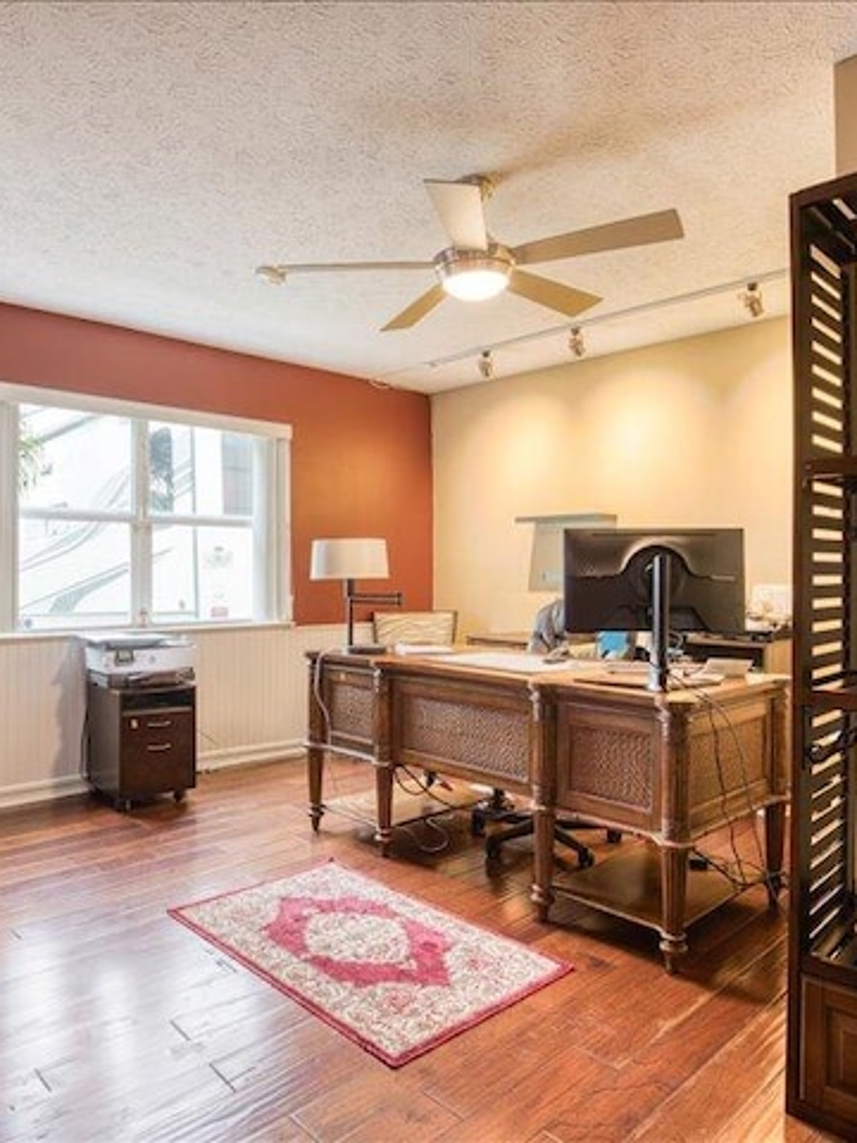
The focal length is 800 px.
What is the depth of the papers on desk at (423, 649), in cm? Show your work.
Edges: (393, 649), (453, 649)
True size ≈ 28.5 cm
Apparent size = 453 − 393 = 60 px
Depth = focal length × true size ÷ apparent size = 800 × 28.5 ÷ 60 = 380.0 cm
